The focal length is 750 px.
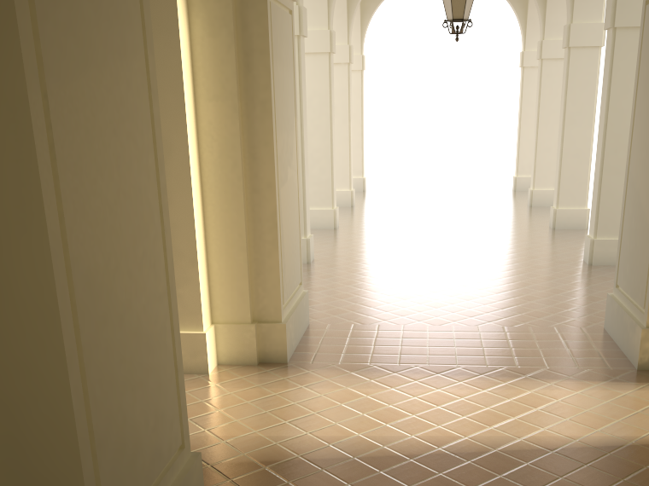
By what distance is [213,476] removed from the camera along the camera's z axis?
520 cm

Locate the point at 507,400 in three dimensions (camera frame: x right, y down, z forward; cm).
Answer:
(163, 139, 649)

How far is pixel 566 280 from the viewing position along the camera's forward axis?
11.2m

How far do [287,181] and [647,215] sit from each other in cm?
362

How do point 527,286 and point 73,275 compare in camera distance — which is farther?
point 527,286

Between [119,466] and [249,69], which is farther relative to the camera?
[249,69]

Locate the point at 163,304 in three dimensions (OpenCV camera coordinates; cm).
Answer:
(-90, 35, 421)

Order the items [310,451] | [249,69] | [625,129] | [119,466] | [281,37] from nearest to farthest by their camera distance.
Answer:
[119,466] → [310,451] → [249,69] → [281,37] → [625,129]

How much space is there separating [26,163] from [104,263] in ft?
2.20

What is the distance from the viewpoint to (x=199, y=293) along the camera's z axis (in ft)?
23.9

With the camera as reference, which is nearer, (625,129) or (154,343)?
(154,343)

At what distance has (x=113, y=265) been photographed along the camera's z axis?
140 inches

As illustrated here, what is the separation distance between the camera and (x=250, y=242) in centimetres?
754

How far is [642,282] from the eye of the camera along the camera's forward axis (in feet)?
24.2

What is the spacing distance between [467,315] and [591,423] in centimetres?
348

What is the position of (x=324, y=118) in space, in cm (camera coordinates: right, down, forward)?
(0, -256, 1625)

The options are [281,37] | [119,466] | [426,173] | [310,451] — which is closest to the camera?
[119,466]

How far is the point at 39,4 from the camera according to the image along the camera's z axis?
302cm

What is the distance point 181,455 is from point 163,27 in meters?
4.01

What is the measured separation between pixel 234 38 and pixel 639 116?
13.6ft

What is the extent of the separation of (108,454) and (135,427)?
340mm

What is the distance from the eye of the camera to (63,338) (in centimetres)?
305

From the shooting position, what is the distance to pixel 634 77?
1170cm
